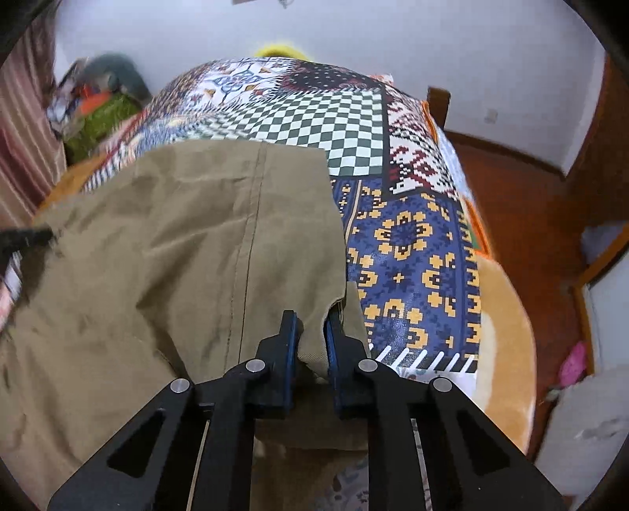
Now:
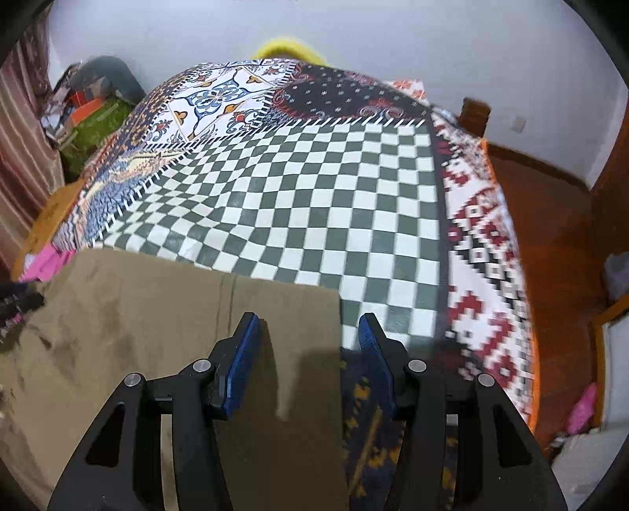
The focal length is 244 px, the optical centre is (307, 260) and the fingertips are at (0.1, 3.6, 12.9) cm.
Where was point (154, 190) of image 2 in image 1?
[194, 133]
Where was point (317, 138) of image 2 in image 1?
[313, 99]
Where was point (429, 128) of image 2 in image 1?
[382, 92]
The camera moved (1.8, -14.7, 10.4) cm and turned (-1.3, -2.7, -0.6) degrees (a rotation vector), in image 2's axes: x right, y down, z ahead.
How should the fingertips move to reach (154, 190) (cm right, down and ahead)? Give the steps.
Same point in image 1: (194, 133)
Lens distortion: too large to triangulate
Depth by eye ~ 21.1 cm
Right of the camera ~ -16.1 cm
Down from the camera ~ -7.3 cm
From the fingertips = (right, down, depth) - fingertips = (-16.1, -7.3, 21.1) - (0.1, 3.6, 12.9) = (-16.2, -10.9, 8.2) cm
Would the fingertips close on that exact spot? no
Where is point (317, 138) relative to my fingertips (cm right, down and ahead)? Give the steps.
Same point in image 1: (313, 99)
Lens distortion: too large to triangulate
Depth by eye ~ 22.9 cm
Right of the camera ~ 1.0 cm
Down from the camera ~ -12.5 cm
From the fingertips = (right, down, depth) - fingertips = (1.0, -12.5, 22.9) - (0.1, 3.6, 12.9) = (0.9, -16.1, 10.0) cm
Would the fingertips close on that exact spot? no
